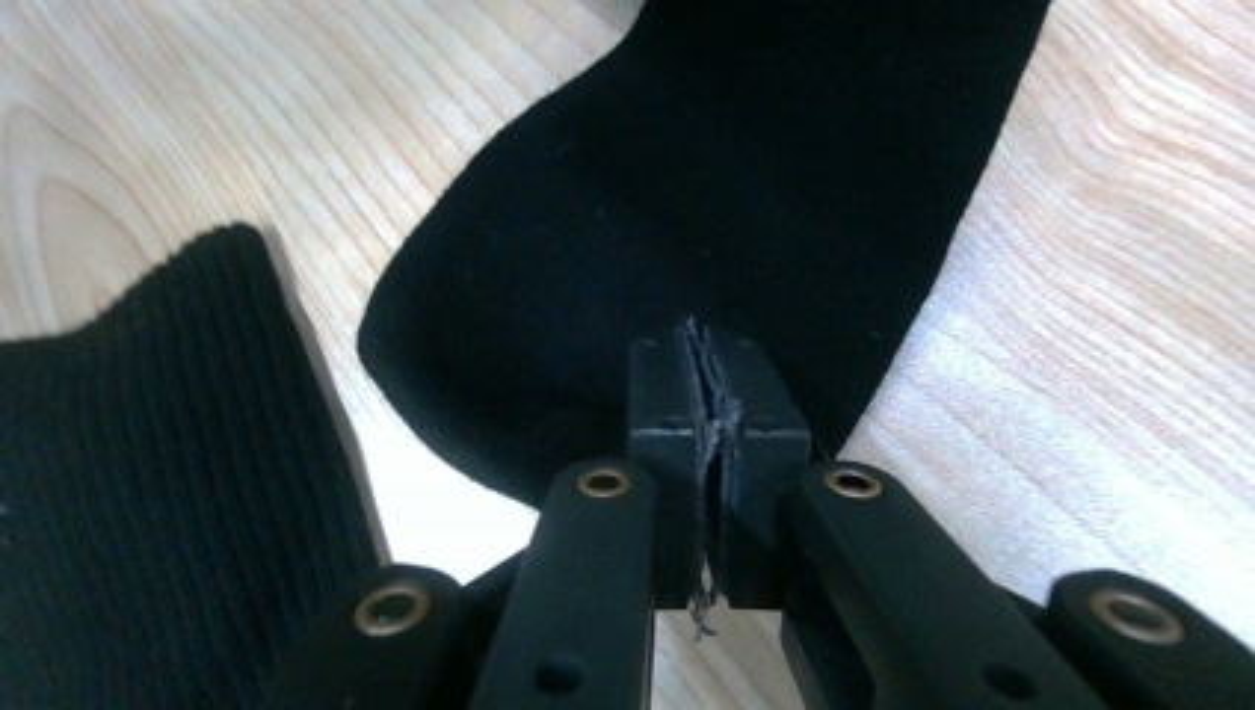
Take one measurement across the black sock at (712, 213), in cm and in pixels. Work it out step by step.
Real size: about 8.3 cm
Edge pixels: (526, 112), (908, 321)
Apparent size = sqrt((908 - 526)^2 + (321 - 112)^2) = 435 px
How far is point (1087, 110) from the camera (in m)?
0.118
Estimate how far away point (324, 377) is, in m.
0.128
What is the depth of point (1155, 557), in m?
0.097
